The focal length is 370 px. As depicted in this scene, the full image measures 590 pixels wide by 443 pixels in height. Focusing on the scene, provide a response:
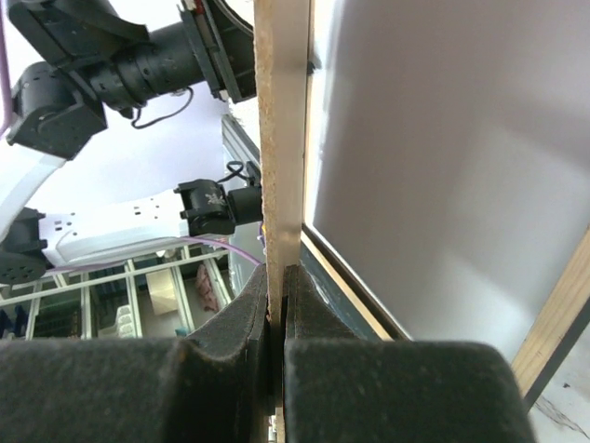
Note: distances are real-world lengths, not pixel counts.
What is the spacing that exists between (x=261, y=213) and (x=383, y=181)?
32.8cm

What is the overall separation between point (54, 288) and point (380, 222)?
284.2 centimetres

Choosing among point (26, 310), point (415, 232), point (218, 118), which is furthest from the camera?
point (26, 310)

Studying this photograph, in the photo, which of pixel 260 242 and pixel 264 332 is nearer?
pixel 264 332

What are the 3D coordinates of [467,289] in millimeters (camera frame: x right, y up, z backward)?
(125, -50, -263)

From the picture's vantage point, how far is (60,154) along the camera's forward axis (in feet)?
1.224

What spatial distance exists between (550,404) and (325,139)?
1.005ft

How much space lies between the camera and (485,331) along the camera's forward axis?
0.837 feet

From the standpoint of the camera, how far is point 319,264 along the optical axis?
19.28 inches

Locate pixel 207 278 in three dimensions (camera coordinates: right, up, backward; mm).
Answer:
(-711, -468, -2992)

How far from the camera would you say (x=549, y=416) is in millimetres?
221

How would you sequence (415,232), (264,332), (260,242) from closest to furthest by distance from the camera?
(264,332)
(415,232)
(260,242)

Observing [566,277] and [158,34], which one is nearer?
[566,277]

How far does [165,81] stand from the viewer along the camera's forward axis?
1.157 ft

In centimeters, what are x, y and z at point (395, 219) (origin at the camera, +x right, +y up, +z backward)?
(9.0, 0.2, -32.4)

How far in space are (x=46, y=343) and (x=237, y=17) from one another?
34.9 centimetres

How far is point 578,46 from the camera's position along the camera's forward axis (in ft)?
0.553

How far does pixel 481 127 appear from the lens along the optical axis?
0.224m

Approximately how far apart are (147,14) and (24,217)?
41.7 centimetres

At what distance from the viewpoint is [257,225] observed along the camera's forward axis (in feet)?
2.384

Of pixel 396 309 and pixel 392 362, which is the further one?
pixel 396 309

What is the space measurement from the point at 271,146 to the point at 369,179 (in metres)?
0.273

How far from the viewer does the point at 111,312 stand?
2.712 meters
